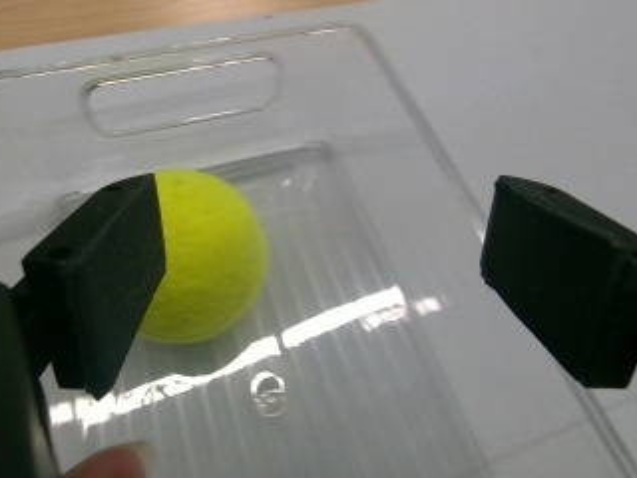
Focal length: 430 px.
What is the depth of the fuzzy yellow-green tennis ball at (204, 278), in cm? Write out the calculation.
Physical span ≈ 5.8 cm
Endpoints: (198, 341), (215, 179)
Span in the image = sqrt((215 - 198)^2 + (341 - 179)^2) = 163 px
Depth = focal length * physical span / span in the image = 430 * 5.8 / 163 = 15.3 cm
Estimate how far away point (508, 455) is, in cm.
18.0
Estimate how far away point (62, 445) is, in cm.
16.3
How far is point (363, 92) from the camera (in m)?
0.28
